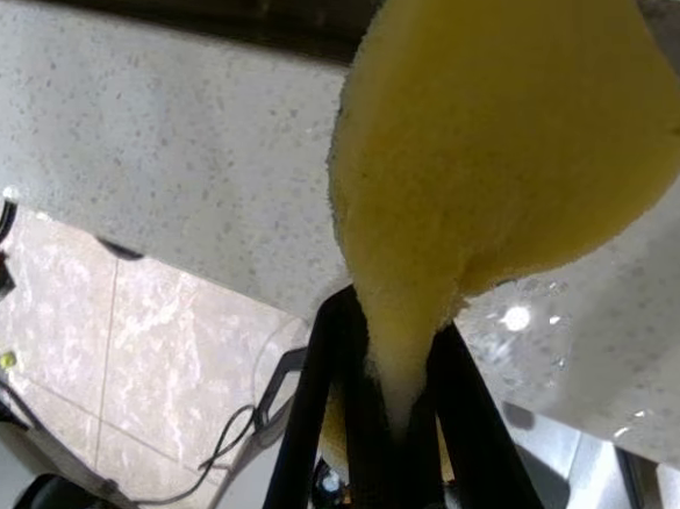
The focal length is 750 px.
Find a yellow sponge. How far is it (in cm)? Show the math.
Position in the image: (500, 123)
Opposite edges: (360, 44), (560, 266)
Size in the image = √((560 - 360)² + (266 - 44)²) = 299 px
Real size ≈ 4.2 cm
Distance from the camera = focal length · real size / size in the image = 750 · 4.2 / 299 = 10.5 cm
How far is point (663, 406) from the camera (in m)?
0.25
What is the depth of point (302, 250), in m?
0.31
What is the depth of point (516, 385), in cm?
27.4
